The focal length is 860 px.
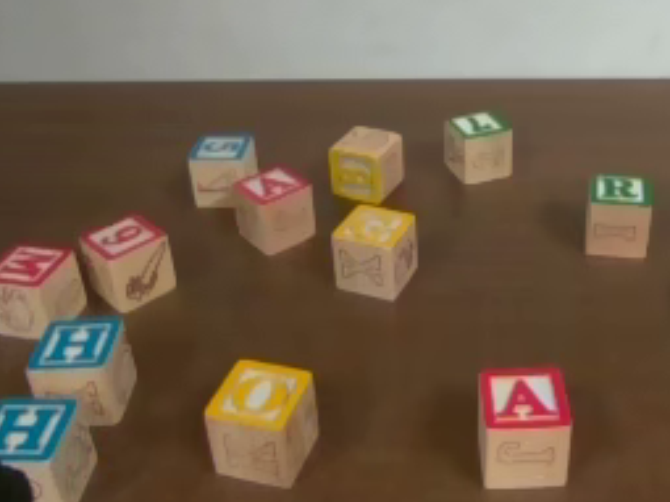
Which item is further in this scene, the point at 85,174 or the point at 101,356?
the point at 85,174

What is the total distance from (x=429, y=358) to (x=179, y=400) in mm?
104

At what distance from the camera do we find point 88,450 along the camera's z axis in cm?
33.1

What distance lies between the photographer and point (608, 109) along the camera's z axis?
55.9 centimetres

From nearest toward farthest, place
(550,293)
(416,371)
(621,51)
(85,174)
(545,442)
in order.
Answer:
(545,442)
(416,371)
(550,293)
(85,174)
(621,51)

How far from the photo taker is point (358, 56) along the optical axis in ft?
2.04

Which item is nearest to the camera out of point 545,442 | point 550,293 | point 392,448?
point 545,442

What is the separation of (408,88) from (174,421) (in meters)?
0.34

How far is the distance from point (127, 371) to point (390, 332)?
111 millimetres

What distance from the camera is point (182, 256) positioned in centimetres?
45.2

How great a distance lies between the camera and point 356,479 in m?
0.32

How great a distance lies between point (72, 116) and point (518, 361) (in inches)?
15.07

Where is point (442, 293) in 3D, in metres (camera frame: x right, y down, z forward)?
(0.052, 0.020, 0.408)

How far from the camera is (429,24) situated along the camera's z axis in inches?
23.58

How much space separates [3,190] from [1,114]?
0.385ft

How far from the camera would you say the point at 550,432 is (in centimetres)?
29.0

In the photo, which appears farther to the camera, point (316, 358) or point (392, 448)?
point (316, 358)

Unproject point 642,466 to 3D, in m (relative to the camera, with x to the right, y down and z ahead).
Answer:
(0.114, 0.080, 0.310)

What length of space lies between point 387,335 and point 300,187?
3.78 inches

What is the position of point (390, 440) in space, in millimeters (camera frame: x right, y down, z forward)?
(22, 73, 335)

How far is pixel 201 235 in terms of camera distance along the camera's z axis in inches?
18.43

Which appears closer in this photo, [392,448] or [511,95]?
[392,448]

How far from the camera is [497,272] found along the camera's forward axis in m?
0.42
